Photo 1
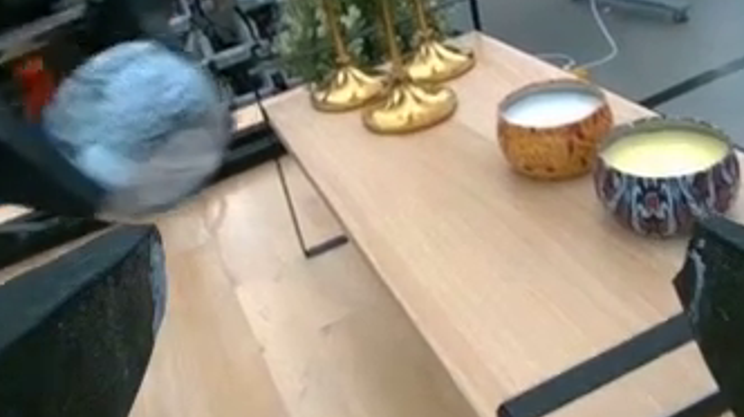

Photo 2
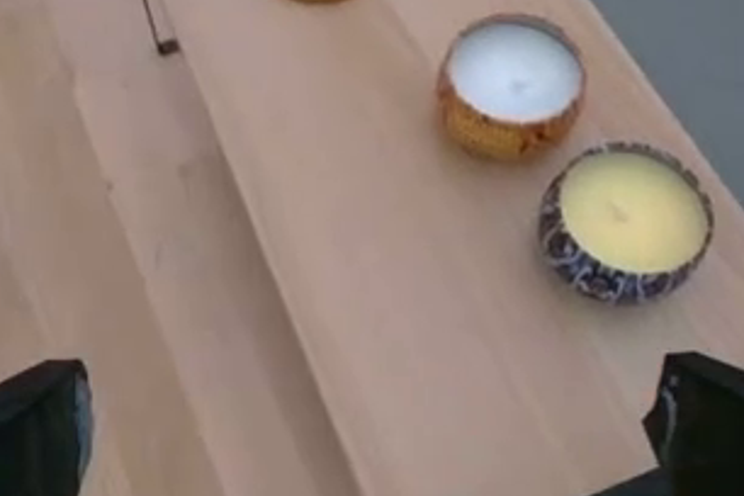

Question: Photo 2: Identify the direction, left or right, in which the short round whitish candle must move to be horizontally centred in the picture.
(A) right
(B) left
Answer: (B) left

